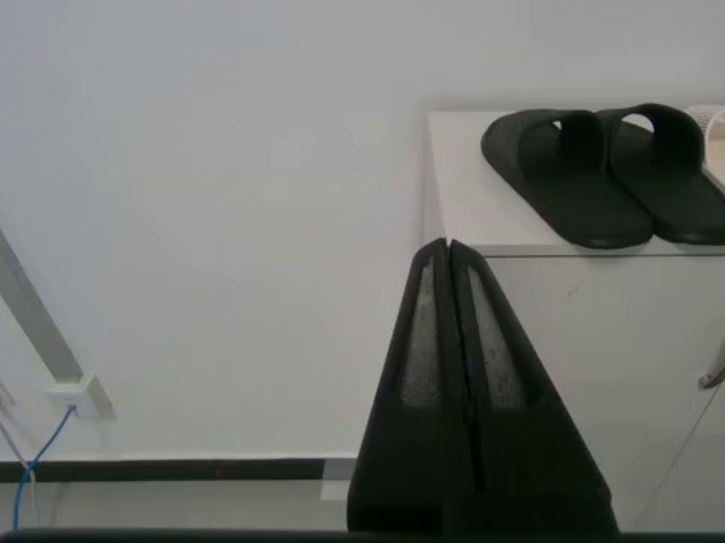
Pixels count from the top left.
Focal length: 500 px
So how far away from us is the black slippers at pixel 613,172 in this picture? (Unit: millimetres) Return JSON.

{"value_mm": 332}

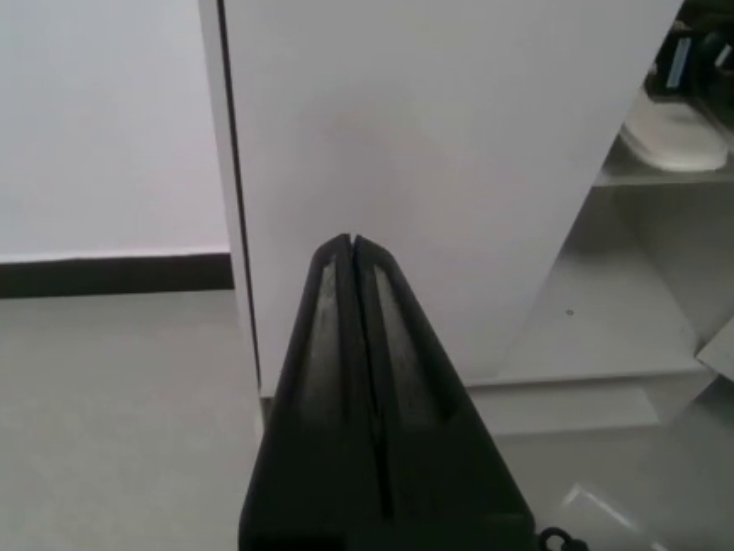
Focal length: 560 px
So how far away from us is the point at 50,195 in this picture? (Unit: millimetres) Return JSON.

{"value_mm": 537}

